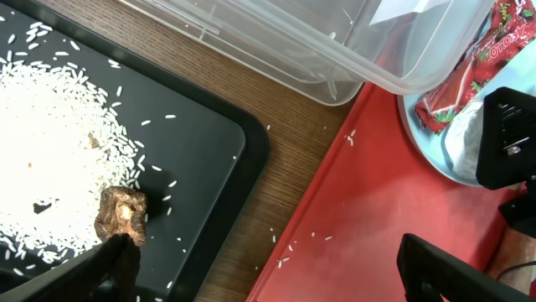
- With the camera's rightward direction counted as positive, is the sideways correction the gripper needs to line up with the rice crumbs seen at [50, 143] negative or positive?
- negative
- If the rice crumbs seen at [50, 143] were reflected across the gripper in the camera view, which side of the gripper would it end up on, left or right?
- right
